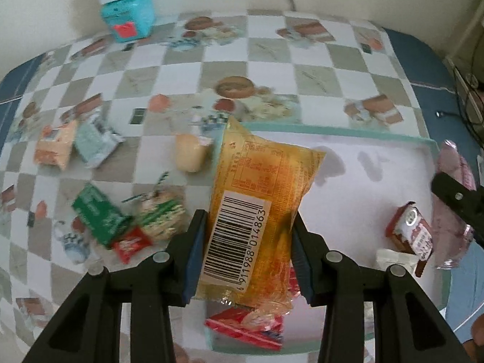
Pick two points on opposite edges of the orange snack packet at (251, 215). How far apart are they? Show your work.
Physical size ~ 4.2 cm
Edge pixels: (210, 206), (291, 224)
Size in pixels = sqrt((291 - 210)**2 + (224 - 206)**2) = 83 px
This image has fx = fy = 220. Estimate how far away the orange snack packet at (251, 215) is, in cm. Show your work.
Depth = focal length * physical size / size in pixels = 220 * 4.2 / 83 = 11.1 cm
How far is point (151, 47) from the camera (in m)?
0.325
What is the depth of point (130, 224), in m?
0.206
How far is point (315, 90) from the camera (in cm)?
28.4
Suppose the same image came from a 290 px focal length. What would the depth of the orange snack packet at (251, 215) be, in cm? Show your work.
Depth = focal length * physical size / size in pixels = 290 * 4.2 / 83 = 14.7 cm
